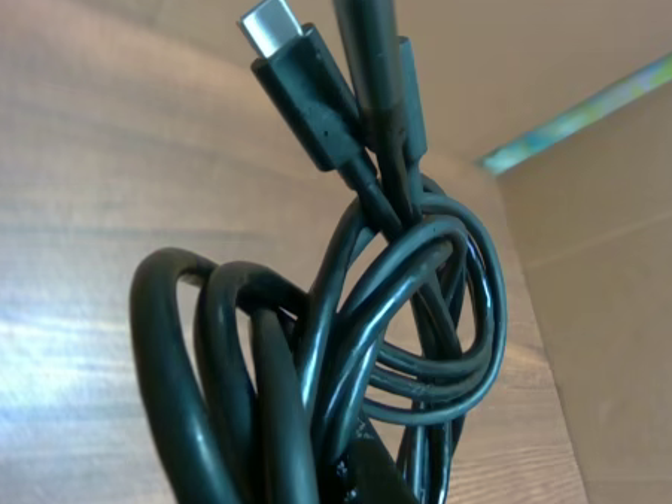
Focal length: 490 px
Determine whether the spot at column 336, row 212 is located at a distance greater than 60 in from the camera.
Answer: Nope
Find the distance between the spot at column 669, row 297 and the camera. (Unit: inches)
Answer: 30 in
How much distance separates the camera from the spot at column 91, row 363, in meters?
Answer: 0.40 m
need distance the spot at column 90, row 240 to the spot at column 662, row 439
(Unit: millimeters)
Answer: 829 mm
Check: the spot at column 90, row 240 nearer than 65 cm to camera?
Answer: Yep
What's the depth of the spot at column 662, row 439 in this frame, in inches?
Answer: 29 in
